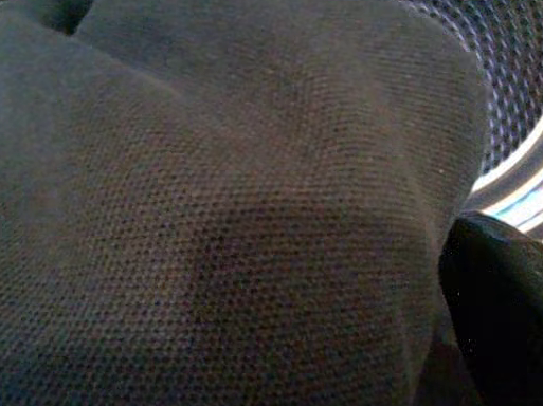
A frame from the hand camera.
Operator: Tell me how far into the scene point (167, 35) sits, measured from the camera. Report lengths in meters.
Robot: Roughly 0.076 meters from the viewpoint.
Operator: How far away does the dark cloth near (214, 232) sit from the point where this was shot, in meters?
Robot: Roughly 0.058 meters.
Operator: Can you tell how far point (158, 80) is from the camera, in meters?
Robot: About 0.071 meters from the camera.
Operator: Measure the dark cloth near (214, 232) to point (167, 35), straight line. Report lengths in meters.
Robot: Around 0.040 meters, point to point.
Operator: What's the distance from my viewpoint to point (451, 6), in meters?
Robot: About 0.450 meters from the camera.
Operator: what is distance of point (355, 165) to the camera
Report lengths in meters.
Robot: The depth is 0.062 meters.
